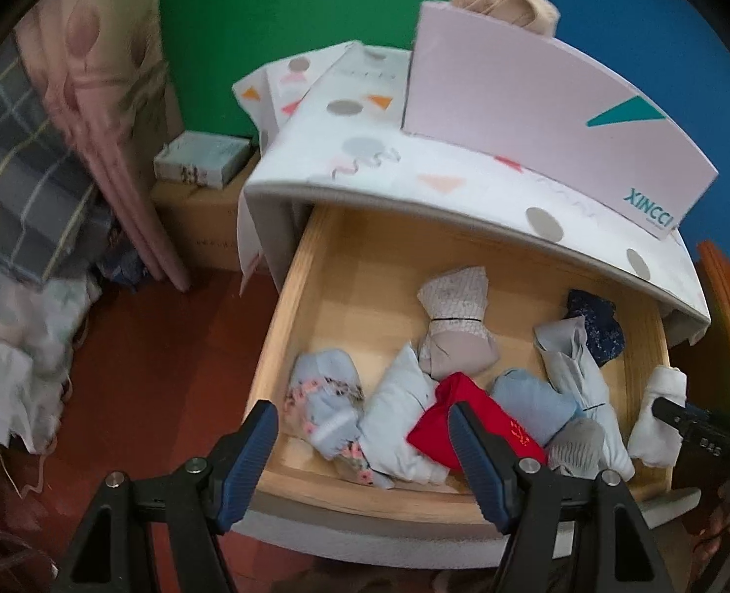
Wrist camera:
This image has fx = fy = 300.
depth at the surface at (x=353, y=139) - 21 centimeters
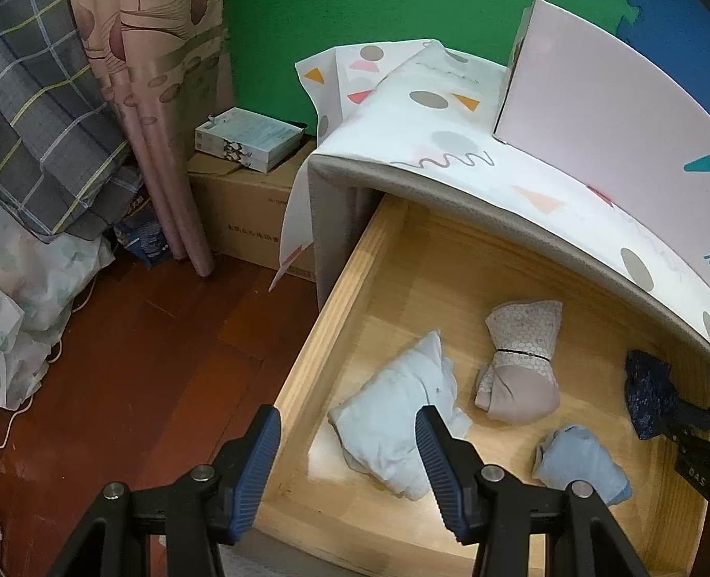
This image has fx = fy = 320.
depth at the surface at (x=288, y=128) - 54 centimeters
